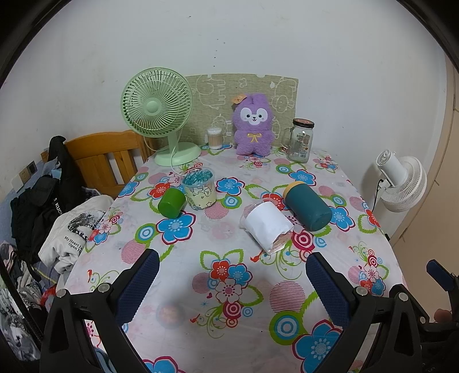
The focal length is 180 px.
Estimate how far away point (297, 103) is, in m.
0.559
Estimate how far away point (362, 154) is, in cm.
65.3
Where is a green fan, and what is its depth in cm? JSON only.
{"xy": [157, 100], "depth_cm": 38.2}
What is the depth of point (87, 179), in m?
0.762
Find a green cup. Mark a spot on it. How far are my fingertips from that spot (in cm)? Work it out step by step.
Where the fingertips would meet: at (231, 246), depth ≈ 13.1 cm
Green cup: at (171, 203), depth ≈ 34.2 cm
Forward = object depth - fingertip depth = 34.2 - 13.1 = 21.1 cm
Right of the fingertips ≈ -12.1 cm
Down from the fingertips ≈ -2.8 cm
Straight-line distance = √(forward² + right² + down²) = √(21.1² + (-12.1)² + (-2.8)²) = 24.5 cm
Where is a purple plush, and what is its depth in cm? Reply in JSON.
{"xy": [252, 117], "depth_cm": 53.4}
